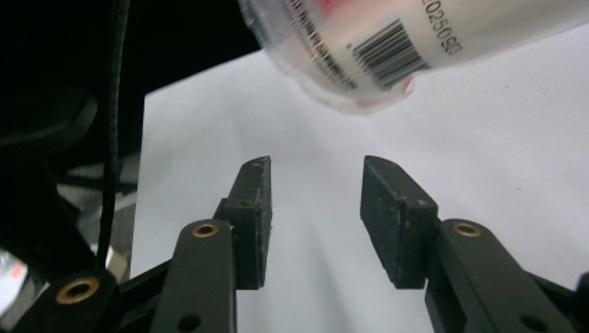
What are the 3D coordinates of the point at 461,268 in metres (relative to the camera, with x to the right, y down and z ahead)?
(0.033, 0.020, 0.058)

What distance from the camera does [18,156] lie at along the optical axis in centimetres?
22.5

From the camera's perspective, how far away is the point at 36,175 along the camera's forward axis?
278mm

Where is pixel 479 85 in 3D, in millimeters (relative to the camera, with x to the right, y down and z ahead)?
(159, -69, 257)

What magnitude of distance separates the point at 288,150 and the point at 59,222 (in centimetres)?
25.5

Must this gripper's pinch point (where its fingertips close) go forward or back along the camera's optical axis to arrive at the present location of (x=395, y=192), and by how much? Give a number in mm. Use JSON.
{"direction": "back", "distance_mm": 33}

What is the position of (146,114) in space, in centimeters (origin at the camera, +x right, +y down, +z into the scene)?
(-18.5, -6.5, 37.8)

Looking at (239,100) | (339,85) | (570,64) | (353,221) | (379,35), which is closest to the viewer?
(379,35)

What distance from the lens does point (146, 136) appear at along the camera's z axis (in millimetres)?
341

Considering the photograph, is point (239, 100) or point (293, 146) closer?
point (293, 146)

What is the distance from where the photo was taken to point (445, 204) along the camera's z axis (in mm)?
190

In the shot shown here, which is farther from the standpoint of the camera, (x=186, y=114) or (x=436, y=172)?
(x=186, y=114)

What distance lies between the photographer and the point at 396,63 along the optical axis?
0.391 ft

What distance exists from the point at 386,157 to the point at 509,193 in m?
0.080

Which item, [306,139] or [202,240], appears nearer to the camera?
[202,240]

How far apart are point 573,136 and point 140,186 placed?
343 millimetres

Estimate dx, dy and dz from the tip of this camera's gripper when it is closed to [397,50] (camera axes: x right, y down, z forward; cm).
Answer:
(3.1, -5.1, 0.2)

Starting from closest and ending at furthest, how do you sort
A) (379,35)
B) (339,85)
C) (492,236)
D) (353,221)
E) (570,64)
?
(492,236) < (379,35) < (339,85) < (353,221) < (570,64)

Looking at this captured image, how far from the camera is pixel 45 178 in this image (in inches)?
11.21

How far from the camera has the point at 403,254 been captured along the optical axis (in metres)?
0.076

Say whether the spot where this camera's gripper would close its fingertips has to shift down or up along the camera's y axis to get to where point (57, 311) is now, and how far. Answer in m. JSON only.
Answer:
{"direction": "down", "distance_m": 0.019}

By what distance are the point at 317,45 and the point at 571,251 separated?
165mm

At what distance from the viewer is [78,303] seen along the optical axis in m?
0.053

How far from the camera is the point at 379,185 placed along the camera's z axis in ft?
0.290

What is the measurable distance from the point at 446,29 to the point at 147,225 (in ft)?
0.800

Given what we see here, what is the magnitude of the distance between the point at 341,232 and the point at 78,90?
254 mm

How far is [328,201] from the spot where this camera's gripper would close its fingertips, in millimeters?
106
